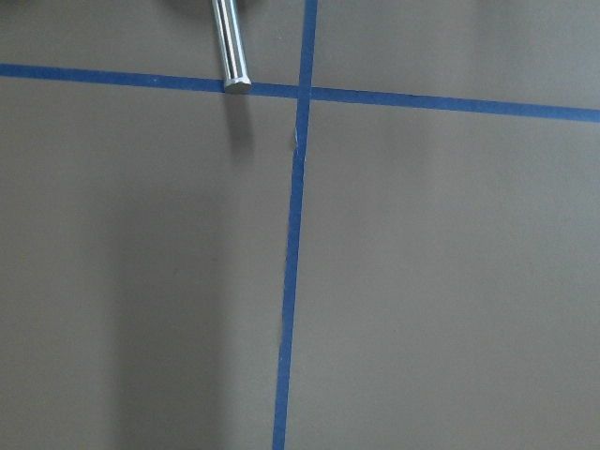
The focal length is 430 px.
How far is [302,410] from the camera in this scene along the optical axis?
0.353 metres

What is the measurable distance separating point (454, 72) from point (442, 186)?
0.092m

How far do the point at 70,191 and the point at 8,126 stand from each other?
7.1 centimetres

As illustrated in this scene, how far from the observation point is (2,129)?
0.342 metres

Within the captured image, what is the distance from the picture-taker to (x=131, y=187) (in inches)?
13.61

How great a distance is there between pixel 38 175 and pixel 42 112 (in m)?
0.050

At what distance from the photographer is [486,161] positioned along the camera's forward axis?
35.4 centimetres

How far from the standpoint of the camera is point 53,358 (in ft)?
1.136

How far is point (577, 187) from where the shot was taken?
1.169 ft

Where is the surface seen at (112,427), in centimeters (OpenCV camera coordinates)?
(-15.3, 16.5, 34.9)

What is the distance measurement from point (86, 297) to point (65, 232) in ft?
0.178

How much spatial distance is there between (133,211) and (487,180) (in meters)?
0.287

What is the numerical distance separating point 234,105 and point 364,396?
0.846ft

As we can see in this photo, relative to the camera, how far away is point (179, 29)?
1.130 ft

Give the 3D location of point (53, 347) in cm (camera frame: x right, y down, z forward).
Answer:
(-19.8, 9.9, 34.6)

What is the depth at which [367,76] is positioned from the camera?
0.349 meters

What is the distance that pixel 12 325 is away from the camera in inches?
13.58

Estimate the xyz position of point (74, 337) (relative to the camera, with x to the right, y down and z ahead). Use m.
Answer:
(-0.181, 0.092, 0.347)
